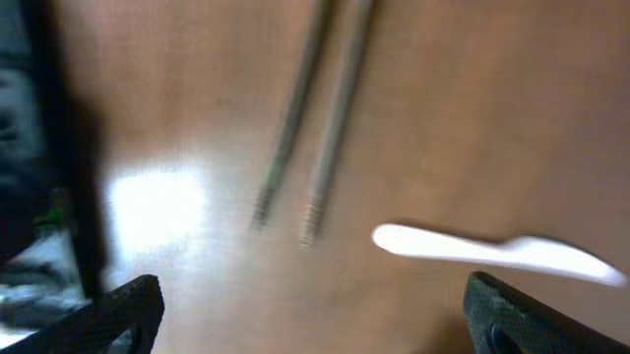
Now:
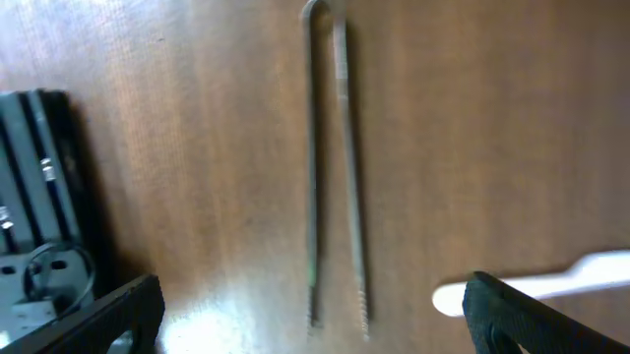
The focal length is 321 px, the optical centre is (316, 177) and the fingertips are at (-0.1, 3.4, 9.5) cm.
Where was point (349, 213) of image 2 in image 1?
[326, 126]
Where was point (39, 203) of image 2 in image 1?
out of view
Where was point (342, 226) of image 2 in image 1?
[314, 137]
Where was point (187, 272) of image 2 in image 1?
[142, 134]
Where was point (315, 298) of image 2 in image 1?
[268, 198]
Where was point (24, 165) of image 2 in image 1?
out of view
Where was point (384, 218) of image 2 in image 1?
[358, 143]
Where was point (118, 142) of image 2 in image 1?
out of view
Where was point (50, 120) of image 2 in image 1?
out of view
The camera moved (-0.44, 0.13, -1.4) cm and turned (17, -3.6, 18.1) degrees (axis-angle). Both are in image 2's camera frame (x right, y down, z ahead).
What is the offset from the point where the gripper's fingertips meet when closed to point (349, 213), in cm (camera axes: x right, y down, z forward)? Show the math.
Match in image 1: (326, 126)
Lens distortion: small
Corrected for the turn = (326, 126) rotated by (-17, 3.6, -18.1) degrees = (345, 217)
Shift in x = 345 - 349 = -4 px, too small to triangulate
Depth ≈ 22.2 cm
Right of the camera = (x - centre x) * depth / focal length = (349 - 316) * 22.2 / 321 = 2.3 cm
Down from the camera = (y - centre y) * depth / focal length = (213 - 177) * 22.2 / 321 = 2.5 cm
From the fingertips = (right, down, depth) - fingertips = (2.3, 2.5, 22.2) - (-0.1, 3.4, 9.5) = (2.4, -0.9, 12.7) cm
Between the fingers? no
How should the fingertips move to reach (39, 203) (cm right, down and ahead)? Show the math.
Match in image 1: out of view, so can't triangulate
Depth ≈ 20.3 cm
Right of the camera ≈ -17.8 cm
Down from the camera ≈ 1.6 cm
From the fingertips = (right, down, depth) - fingertips = (-17.8, 1.6, 20.3) - (-0.1, 3.4, 9.5) = (-17.7, -1.8, 10.8) cm
Between the fingers? no
